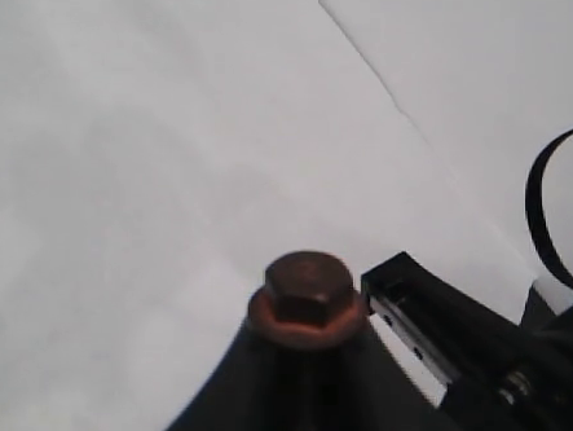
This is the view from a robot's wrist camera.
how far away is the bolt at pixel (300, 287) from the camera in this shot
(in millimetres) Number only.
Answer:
100
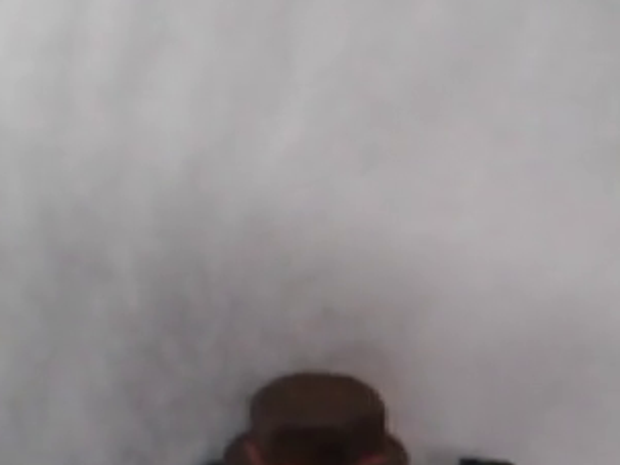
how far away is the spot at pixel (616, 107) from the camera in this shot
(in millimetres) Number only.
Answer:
117
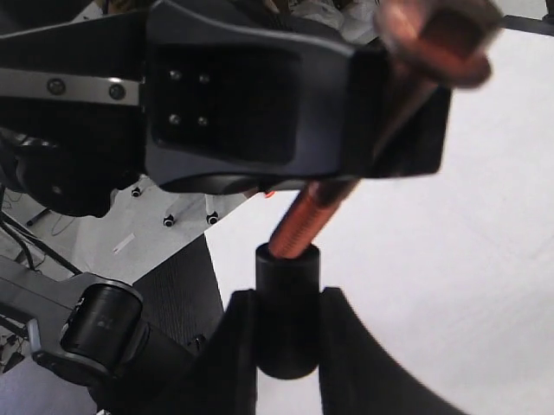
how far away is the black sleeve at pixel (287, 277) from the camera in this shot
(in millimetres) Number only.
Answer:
105
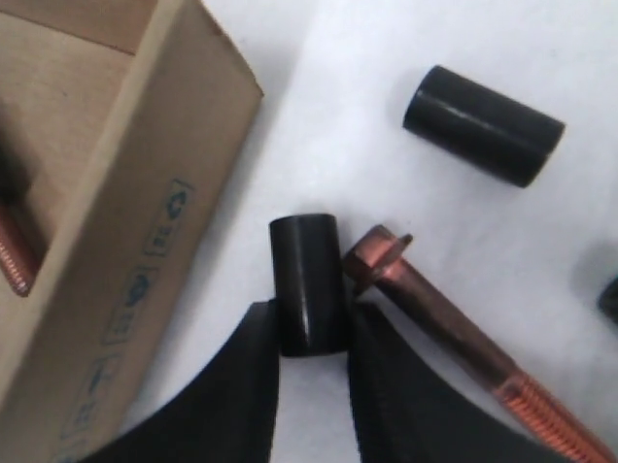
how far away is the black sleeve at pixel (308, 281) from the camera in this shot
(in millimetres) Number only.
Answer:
109
